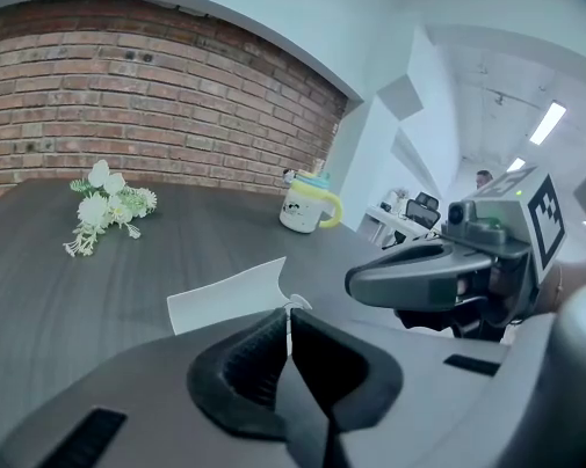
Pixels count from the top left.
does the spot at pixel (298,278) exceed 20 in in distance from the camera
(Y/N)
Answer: N.
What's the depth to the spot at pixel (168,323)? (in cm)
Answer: Around 16.2 cm.
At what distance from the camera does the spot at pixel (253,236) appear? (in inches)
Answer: About 15.8 in.
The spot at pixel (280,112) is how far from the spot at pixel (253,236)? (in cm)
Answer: Around 69.7 cm, point to point.
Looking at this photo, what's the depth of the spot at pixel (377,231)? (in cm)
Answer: That's 207.7 cm.
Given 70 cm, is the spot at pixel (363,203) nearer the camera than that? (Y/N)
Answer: N.
